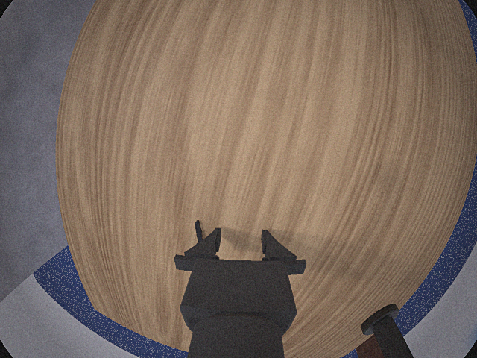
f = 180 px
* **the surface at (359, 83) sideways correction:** Right 11.0 cm
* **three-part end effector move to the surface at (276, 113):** Right 2.8 cm / up 10.8 cm / forward 0.7 cm
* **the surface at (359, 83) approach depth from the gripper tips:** 0.6 cm
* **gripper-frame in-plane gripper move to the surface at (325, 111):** Right 7.2 cm / up 11.4 cm
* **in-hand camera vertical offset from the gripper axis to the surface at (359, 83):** Up 14.7 cm
